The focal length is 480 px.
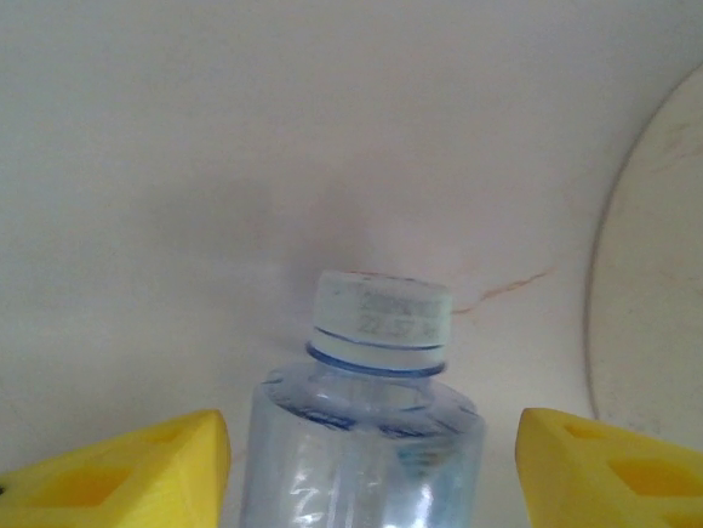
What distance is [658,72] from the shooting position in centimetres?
16.2

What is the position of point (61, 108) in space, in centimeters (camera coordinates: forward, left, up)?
(11.5, 7.0, 3.7)

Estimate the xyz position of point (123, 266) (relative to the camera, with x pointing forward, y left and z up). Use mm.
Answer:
(122, 58, -1)

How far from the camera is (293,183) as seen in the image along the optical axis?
0.132 meters

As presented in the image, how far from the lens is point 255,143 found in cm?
12.8

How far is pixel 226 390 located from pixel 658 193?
144 millimetres

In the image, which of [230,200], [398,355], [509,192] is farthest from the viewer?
[509,192]

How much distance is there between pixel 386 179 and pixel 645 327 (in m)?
0.095

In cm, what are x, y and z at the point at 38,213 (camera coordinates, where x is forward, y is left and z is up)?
(11.6, 7.6, 1.2)

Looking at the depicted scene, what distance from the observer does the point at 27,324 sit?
0.387 feet

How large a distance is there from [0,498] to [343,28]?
12.6cm

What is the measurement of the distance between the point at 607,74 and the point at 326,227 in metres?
0.109

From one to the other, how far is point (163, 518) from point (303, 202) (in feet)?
0.279

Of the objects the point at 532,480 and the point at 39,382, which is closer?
the point at 532,480

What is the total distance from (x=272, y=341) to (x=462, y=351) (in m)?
0.060

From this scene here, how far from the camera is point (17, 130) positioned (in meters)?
0.113

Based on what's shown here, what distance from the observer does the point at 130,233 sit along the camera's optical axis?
12.2 centimetres

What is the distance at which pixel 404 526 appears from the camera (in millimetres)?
94

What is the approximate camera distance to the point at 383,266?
14.1cm

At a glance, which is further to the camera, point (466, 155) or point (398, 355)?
point (466, 155)

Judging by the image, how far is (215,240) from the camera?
5.03 inches

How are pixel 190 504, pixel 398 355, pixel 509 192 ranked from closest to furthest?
pixel 190 504
pixel 398 355
pixel 509 192

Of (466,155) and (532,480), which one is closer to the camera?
(532,480)
